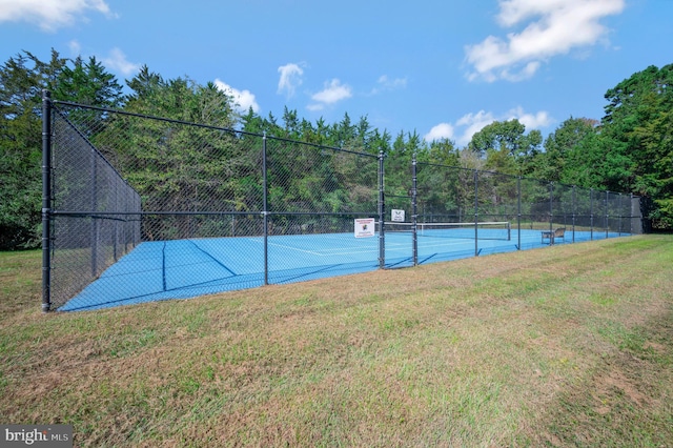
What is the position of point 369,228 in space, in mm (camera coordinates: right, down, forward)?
(722, 103, 6727)

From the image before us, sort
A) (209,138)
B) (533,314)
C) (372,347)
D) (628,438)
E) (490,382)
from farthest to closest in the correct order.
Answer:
(209,138), (533,314), (372,347), (490,382), (628,438)

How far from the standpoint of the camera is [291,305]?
405cm

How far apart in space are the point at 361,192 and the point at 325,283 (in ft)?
33.6

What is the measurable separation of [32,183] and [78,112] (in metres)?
7.84

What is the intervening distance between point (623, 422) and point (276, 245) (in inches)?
496

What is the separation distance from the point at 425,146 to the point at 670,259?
101ft

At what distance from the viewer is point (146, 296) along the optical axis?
4.71 metres

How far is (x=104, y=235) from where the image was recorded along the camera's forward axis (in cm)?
691

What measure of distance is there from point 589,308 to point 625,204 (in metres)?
20.2

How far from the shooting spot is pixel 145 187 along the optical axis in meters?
12.8

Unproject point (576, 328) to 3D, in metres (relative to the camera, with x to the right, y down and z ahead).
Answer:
(2.54, 1.11, 3.26)

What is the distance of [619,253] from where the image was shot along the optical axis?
29.9ft

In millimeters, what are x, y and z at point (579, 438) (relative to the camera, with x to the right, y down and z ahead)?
(1328, 1168, 1684)

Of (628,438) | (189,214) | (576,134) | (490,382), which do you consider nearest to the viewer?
(628,438)

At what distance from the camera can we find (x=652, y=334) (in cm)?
314

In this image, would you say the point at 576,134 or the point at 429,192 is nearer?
the point at 429,192

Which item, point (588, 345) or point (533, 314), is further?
point (533, 314)

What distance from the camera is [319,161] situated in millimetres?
13398

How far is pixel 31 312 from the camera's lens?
3740mm

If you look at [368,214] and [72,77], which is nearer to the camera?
[368,214]

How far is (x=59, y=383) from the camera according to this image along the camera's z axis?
7.17ft

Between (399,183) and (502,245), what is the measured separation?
423 inches
